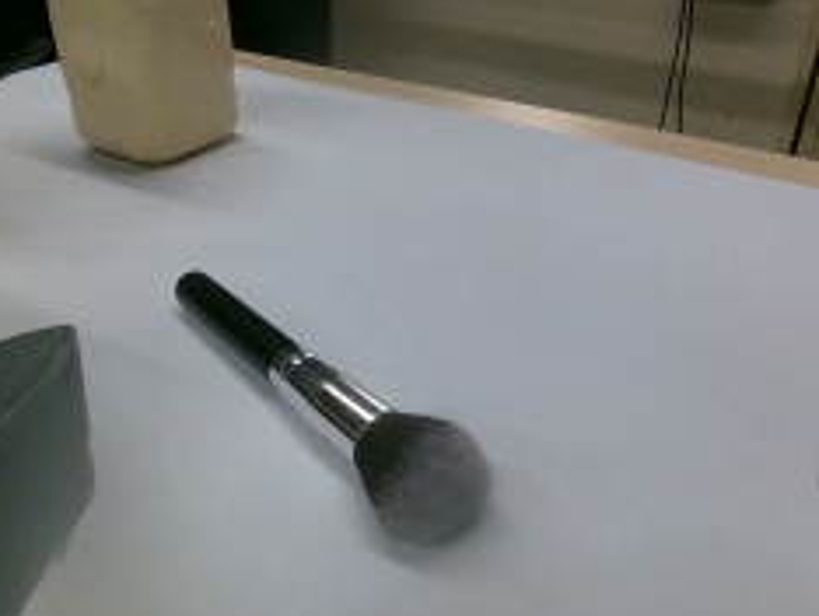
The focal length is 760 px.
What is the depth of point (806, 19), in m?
1.283
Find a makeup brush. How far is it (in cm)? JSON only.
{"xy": [418, 456], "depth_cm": 20.3}
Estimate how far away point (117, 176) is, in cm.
44.0
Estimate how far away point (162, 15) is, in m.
0.411
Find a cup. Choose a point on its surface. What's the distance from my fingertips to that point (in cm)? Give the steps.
Where the fingertips would meet: at (446, 343), depth: about 11.2 cm
Cup: at (138, 1), depth: about 39.8 cm
Forward = object depth - fingertip depth = 39.8 - 11.2 = 28.6 cm
Right of the fingertips: about -13.9 cm
Down from the fingertips: about -16.3 cm
Straight-line distance = sqrt(forward^2 + right^2 + down^2) = sqrt(28.6^2 + (-13.9)^2 + (-16.3)^2) = 35.7 cm
